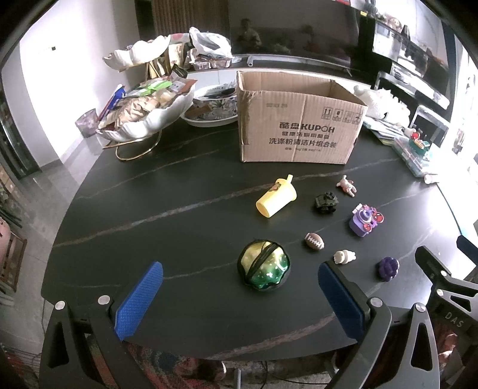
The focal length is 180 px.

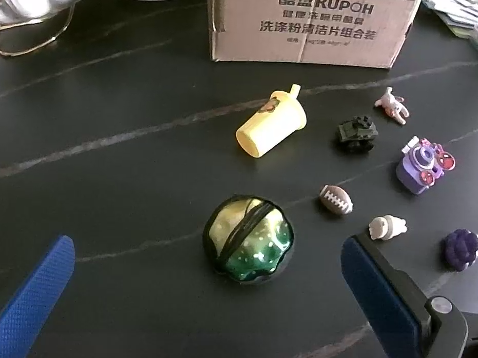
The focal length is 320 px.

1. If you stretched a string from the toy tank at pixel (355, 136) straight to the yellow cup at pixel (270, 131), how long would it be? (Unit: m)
0.085 m
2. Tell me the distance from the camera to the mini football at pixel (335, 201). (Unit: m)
0.239 m
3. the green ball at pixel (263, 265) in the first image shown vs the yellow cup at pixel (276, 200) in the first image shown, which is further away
the yellow cup
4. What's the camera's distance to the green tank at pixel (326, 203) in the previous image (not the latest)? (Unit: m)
0.273 m
